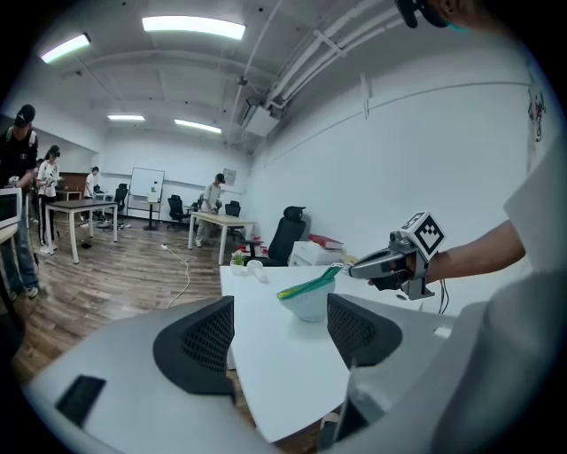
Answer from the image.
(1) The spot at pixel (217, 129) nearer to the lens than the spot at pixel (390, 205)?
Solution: no
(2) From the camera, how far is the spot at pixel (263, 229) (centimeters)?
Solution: approximately 269.6 cm
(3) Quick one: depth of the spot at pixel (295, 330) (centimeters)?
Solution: approximately 30.6 cm
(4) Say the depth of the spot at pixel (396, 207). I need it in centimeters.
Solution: approximately 71.8 cm
